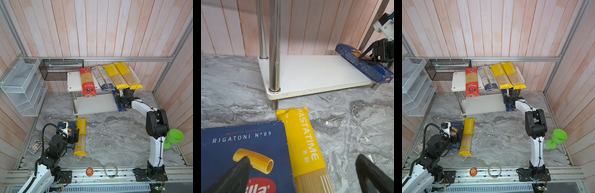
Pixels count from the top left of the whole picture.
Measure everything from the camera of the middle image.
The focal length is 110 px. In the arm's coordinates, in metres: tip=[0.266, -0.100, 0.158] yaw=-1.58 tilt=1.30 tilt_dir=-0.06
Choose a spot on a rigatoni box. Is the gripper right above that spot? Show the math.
Rigatoni box: at (218, 150)
Where the gripper would land: (292, 185)
Offset right in the picture: about -0.112 m
Offset up in the picture: about 0.038 m
Picture right, in the arm's axes = (cos(yaw), sin(yaw)) = (cos(-1.58), sin(-1.58)) = (-0.009, -1.000)
Picture up, in the arm's axes = (-sin(yaw), cos(yaw)) = (1.000, -0.009)
Move = offset right * picture right + offset up * picture up = -0.112 * (-0.009, -1.000) + 0.038 * (1.000, -0.009) = (0.039, 0.112) m
New position = tip + move = (0.266, -0.100) + (0.039, 0.112) = (0.305, 0.012) m
Distance to move = sqrt(0.039^2 + 0.112^2) = 0.119 m
Lined up (within 0.02 m)? 0.119 >= 0.02, so no
